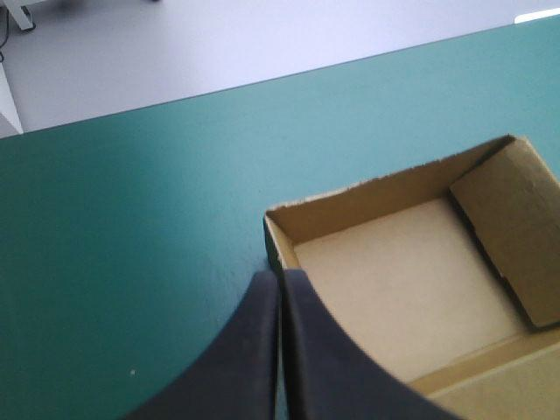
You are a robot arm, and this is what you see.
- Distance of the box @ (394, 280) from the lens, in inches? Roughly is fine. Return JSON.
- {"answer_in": 19}
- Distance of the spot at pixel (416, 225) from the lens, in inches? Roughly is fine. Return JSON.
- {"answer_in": 20}
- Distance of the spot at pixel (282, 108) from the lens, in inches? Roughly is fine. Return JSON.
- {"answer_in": 24}
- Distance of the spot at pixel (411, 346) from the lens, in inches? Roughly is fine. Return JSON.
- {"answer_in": 18}
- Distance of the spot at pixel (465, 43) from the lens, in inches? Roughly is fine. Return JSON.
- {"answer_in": 26}
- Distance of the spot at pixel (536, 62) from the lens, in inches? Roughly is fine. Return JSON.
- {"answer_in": 25}
